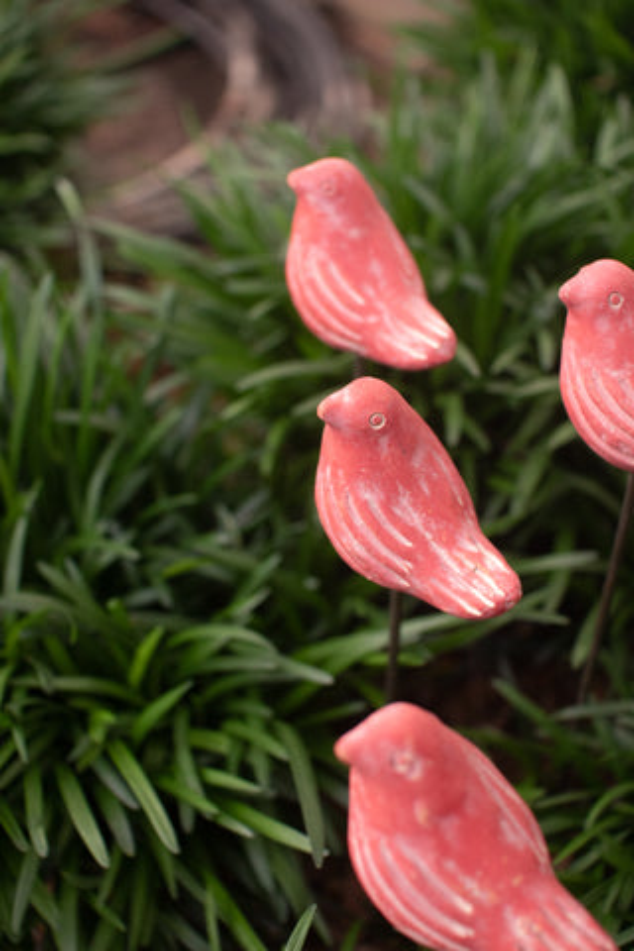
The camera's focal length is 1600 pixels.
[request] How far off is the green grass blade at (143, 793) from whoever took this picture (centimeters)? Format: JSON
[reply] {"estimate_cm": 61.6}
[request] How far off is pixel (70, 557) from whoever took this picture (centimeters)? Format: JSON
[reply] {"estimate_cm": 69.8}
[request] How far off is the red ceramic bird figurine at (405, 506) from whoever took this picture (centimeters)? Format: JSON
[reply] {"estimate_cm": 52.2}
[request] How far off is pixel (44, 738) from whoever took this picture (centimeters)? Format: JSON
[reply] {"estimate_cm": 64.7}
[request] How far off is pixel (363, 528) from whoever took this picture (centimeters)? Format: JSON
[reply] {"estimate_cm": 51.9}
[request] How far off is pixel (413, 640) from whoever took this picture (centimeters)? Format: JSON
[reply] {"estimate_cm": 68.2}
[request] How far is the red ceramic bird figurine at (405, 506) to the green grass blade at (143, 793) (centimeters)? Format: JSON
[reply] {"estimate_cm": 17.5}
